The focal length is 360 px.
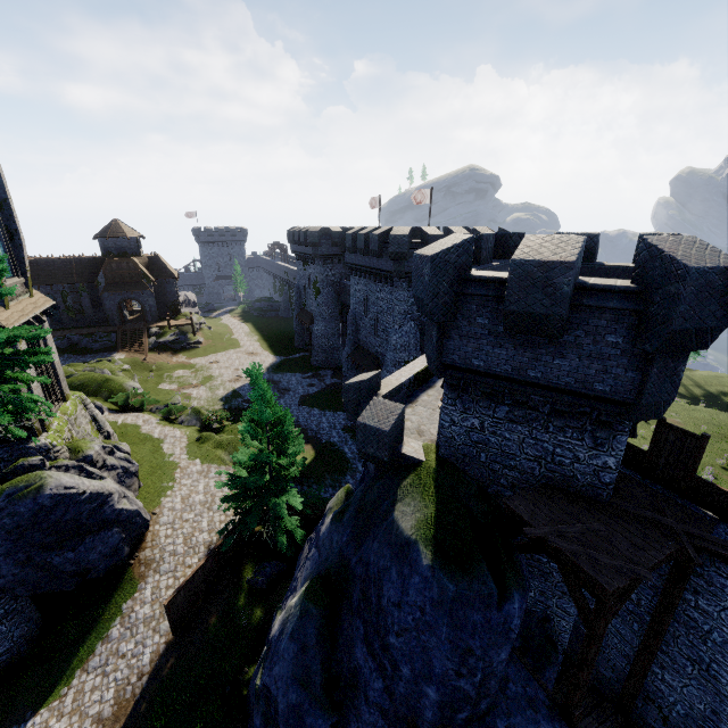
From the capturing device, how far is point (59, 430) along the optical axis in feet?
64.0

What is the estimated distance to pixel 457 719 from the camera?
9.34 metres

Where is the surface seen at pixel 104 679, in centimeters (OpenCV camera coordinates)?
(-1066, 1294, 1492)

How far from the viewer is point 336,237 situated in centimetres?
4388

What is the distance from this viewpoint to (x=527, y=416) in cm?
1040

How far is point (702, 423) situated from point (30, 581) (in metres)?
52.6

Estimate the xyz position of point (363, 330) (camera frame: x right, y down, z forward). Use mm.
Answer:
(-55, -3270, 35469)

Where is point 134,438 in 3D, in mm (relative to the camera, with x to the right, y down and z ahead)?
(-17356, 5642, 27562)

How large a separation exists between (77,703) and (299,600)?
10.3 meters

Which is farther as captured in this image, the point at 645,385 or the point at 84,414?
the point at 84,414

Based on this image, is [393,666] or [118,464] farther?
[118,464]

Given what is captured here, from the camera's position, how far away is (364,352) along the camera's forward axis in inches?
1383

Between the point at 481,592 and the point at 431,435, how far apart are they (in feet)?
21.5

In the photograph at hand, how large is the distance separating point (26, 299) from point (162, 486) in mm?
12705

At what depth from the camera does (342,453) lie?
30109 mm

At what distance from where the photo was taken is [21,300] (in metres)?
18.7

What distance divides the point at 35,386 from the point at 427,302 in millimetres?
20268

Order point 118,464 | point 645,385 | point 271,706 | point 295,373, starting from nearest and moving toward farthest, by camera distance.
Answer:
point 645,385 < point 271,706 < point 118,464 < point 295,373

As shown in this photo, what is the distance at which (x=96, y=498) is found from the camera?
16344mm

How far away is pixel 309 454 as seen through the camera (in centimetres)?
2986

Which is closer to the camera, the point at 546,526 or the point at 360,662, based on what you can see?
the point at 546,526

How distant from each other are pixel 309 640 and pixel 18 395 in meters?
13.0

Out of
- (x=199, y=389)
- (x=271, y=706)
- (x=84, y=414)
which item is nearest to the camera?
(x=271, y=706)
